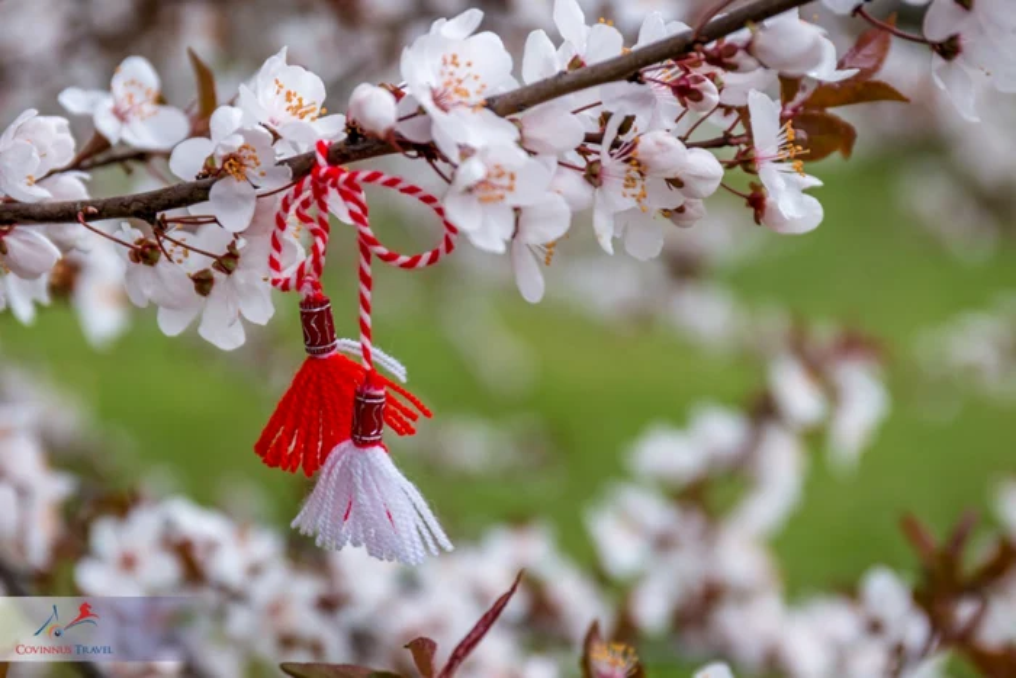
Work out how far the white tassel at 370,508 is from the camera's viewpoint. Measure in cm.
About 28.6 cm from the camera.
